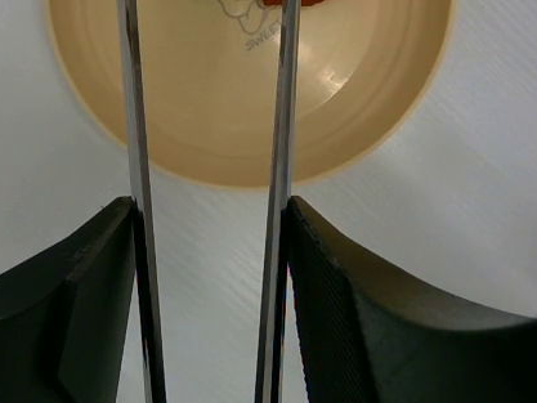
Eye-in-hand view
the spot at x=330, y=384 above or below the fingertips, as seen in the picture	below
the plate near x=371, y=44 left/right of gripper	right
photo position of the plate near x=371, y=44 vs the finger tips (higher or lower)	higher
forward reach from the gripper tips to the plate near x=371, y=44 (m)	0.13
